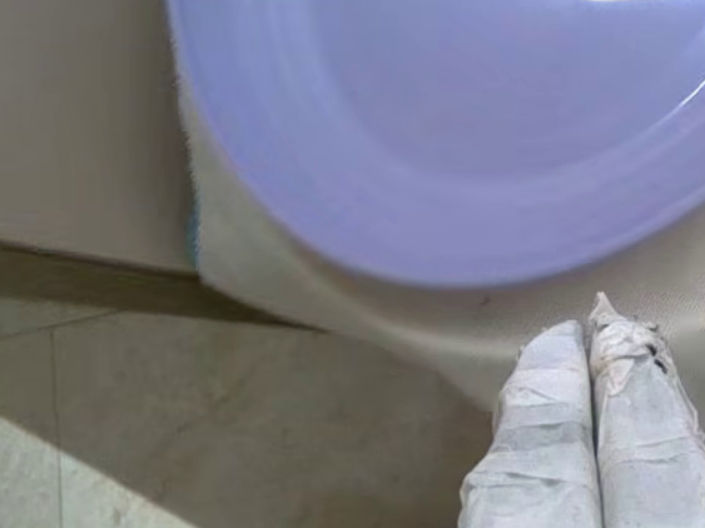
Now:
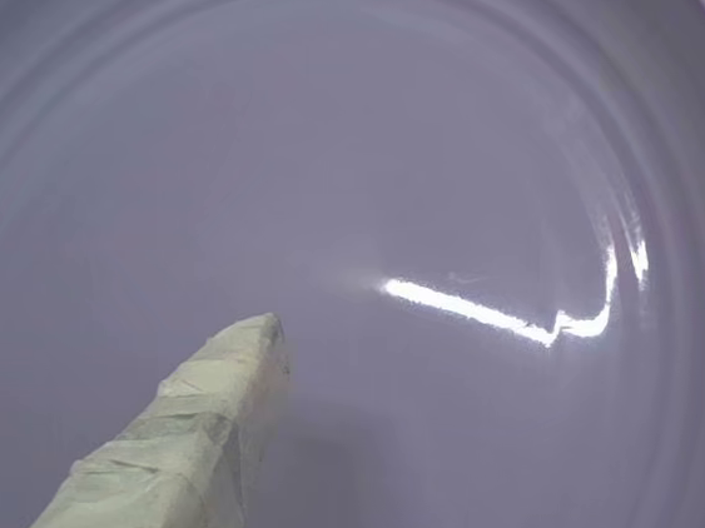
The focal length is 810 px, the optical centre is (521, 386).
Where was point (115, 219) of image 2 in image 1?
out of view
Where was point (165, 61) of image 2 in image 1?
out of view
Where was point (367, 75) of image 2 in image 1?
out of view
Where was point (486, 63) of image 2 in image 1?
out of view
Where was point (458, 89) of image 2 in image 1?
out of view
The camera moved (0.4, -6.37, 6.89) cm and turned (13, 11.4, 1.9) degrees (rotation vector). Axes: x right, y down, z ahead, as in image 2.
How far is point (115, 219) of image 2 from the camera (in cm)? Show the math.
In image 1: out of view, so can't triangulate
Depth ≈ 15.7 cm
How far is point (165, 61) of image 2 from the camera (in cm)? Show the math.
In image 1: out of view, so can't triangulate
Depth ≈ 16.0 cm
